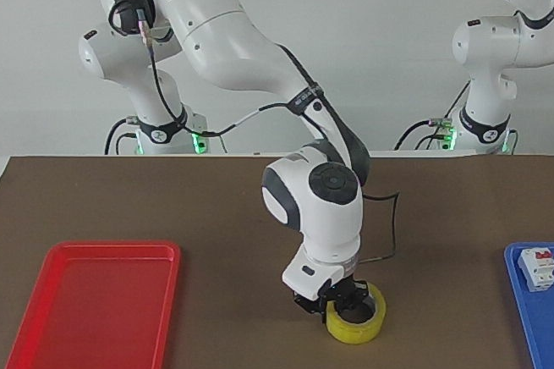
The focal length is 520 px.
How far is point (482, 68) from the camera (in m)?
1.153
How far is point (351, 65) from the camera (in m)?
1.768
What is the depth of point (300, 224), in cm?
76.7
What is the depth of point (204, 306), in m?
1.000
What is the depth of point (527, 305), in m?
0.988
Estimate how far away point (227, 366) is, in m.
0.928
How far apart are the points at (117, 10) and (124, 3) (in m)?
0.020
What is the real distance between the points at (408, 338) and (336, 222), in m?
0.355
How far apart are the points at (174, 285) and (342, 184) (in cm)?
46.2
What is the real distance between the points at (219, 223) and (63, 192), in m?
0.369
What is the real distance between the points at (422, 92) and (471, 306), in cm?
109.6
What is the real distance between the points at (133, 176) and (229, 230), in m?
0.289
